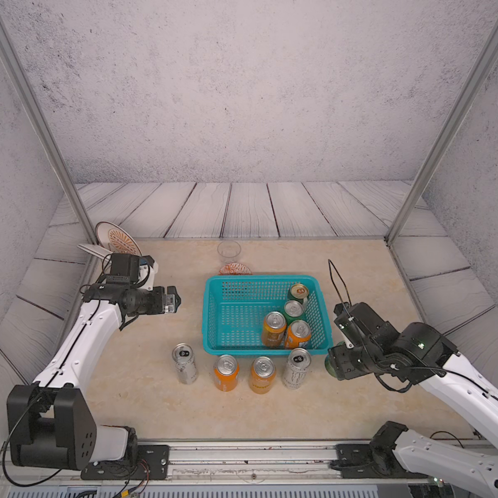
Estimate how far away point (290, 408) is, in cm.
83.1
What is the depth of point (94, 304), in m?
0.563
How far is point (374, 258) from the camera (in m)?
1.190
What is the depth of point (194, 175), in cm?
105.8
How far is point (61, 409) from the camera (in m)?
0.404
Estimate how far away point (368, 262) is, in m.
1.176
